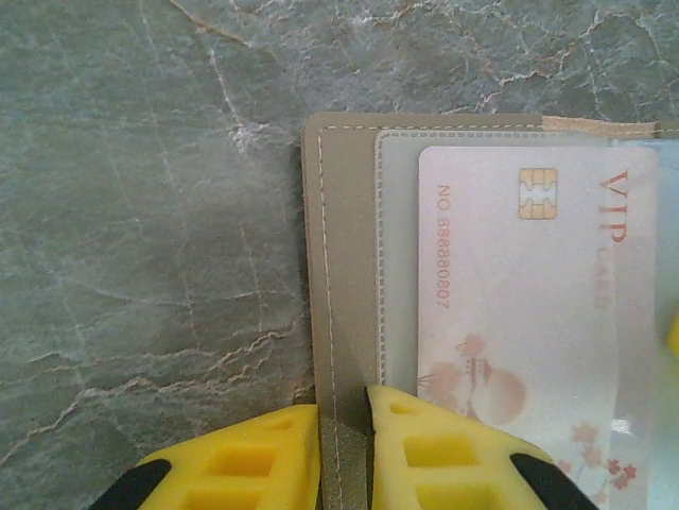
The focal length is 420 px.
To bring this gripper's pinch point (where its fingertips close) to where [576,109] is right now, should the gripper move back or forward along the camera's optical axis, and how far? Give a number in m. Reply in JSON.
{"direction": "forward", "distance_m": 0.020}

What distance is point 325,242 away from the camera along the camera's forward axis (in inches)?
3.58

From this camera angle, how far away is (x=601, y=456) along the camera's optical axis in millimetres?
106

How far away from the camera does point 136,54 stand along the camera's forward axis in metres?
0.086

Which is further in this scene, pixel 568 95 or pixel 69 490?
pixel 568 95

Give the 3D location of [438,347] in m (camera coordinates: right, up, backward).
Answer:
(0.024, -0.021, -0.095)

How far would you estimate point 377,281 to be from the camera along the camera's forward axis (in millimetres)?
93

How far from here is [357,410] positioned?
0.309 ft

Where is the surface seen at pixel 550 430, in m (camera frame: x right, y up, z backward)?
(0.053, -0.043, -0.101)

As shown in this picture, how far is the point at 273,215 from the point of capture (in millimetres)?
93

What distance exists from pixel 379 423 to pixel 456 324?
32 millimetres

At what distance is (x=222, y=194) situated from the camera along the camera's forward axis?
0.090 m

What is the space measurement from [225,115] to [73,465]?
3.07 inches

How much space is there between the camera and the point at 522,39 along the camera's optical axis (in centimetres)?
10.9

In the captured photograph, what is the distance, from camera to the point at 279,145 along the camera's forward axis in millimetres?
93

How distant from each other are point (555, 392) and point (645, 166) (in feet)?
0.193

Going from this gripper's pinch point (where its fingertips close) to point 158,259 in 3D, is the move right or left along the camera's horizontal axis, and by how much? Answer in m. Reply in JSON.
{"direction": "left", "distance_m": 0.038}

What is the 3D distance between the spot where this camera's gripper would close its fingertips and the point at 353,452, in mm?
11

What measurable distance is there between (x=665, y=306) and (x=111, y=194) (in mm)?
134

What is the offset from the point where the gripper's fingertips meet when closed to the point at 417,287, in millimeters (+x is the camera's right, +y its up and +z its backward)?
(17, 28, -1)

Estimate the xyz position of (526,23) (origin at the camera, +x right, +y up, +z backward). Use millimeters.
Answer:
(51, 61, -110)

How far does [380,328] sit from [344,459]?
0.102 ft

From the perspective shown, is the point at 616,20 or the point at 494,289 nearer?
the point at 494,289

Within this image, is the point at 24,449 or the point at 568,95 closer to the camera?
the point at 24,449

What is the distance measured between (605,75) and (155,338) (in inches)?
5.31
